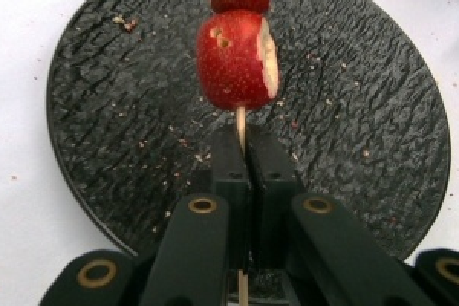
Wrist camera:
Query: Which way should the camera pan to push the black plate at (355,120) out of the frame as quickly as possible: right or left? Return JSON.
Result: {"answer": "left"}
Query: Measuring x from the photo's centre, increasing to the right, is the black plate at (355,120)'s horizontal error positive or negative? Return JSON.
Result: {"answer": "positive"}
